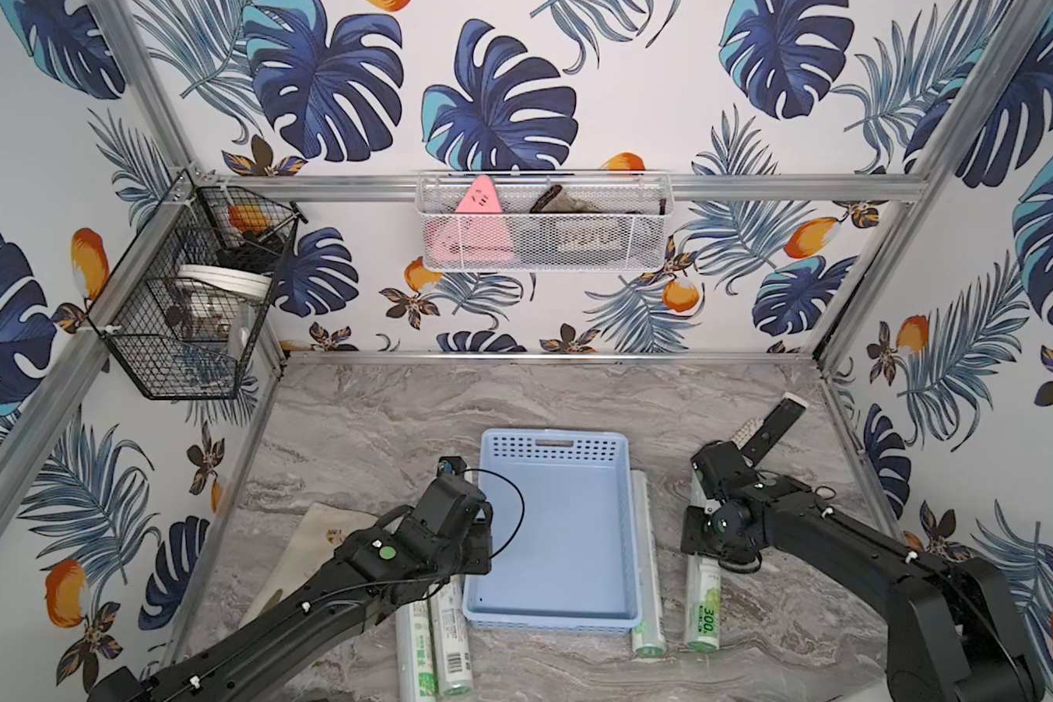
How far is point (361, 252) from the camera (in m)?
1.09
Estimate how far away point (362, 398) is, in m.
1.17
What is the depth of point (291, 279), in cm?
113.0
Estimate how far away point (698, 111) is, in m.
0.89
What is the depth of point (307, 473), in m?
1.06
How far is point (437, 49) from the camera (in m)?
0.82
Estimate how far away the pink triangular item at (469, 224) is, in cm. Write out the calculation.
True span ≈ 11.7 cm
Endpoints: (469, 185), (469, 263)
Span in pixels = 263 − 185 = 78 px
Focal length ≈ 580 px
Depth = focal length × true span ÷ span in pixels = 580 × 11.7 ÷ 78 = 87.0 cm
